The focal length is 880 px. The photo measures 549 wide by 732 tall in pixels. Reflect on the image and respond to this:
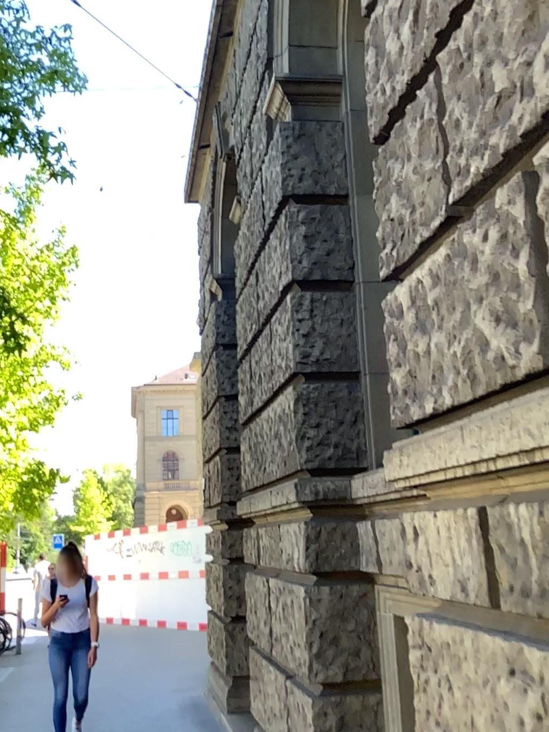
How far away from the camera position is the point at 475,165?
2.15 meters

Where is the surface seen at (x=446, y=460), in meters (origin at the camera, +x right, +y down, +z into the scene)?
(0.46, 0.25, 2.36)

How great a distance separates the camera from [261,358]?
16.2ft

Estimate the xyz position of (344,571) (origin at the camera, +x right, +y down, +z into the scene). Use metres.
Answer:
(0.35, 1.02, 4.42)

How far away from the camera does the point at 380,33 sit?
2.92m

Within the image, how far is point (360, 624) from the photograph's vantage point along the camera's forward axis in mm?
4442

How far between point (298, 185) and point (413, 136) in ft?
7.46

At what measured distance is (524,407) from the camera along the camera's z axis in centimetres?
189

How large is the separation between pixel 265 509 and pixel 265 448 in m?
0.34

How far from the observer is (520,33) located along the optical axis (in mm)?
1891

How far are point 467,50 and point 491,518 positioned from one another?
116 centimetres

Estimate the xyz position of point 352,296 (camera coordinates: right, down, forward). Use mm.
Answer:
(424, -380, 4761)

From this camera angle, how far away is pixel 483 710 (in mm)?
2178

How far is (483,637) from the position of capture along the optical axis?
216 cm

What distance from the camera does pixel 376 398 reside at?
178 inches

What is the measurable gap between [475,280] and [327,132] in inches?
117
